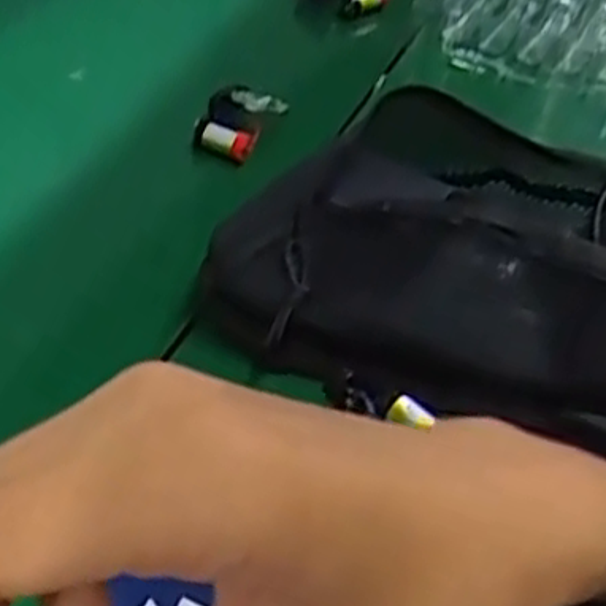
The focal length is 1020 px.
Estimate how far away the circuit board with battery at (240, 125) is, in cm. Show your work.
Endpoints: (255, 90), (220, 158)
Physical size ~ 4.7 cm
Size in the image = sqrt((255 - 220)**2 + (158 - 90)**2) = 76 px
Depth = focal length * physical size / size in the image = 1020 * 4.7 / 76 = 63.1 cm
